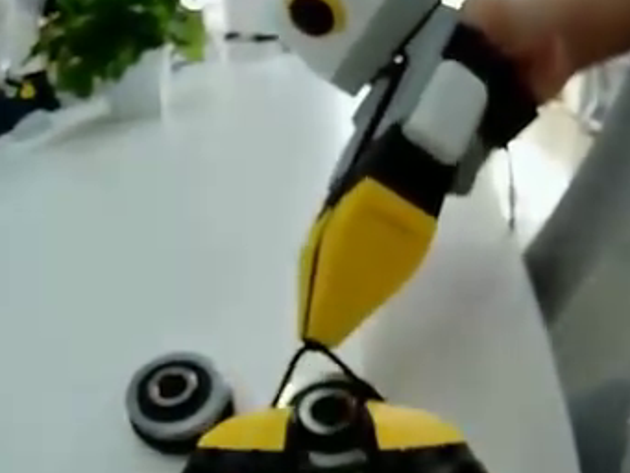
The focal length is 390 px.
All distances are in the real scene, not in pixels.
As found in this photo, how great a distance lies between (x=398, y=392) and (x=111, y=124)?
0.742m

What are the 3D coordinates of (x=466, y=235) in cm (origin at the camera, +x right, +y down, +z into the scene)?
(10.3, 0.0, 25.3)

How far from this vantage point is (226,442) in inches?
3.32

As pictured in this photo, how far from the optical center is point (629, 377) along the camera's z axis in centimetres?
13.5

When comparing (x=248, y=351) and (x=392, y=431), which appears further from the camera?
(x=248, y=351)

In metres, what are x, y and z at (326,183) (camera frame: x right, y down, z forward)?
(0.010, -0.046, 0.341)

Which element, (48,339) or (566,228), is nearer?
(48,339)

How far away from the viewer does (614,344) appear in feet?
0.504

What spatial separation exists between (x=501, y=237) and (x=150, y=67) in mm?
690

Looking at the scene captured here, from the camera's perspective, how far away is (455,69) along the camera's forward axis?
114mm

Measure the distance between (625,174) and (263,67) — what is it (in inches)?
48.96

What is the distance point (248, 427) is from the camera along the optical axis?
0.307 feet

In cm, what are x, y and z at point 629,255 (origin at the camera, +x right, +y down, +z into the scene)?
(17.0, 1.2, 16.4)

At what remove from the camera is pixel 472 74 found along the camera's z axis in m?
0.115

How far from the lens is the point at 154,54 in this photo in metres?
0.650

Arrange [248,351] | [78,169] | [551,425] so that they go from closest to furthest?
[551,425] → [248,351] → [78,169]

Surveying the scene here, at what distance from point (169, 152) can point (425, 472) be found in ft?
1.556

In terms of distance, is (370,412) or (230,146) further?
(230,146)

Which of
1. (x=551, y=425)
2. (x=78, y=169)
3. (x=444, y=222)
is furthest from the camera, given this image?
(x=78, y=169)

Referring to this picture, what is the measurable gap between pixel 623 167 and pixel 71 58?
81.3 centimetres

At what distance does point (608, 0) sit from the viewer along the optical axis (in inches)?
5.55

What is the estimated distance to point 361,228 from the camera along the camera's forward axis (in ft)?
0.362

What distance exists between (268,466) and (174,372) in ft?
0.264
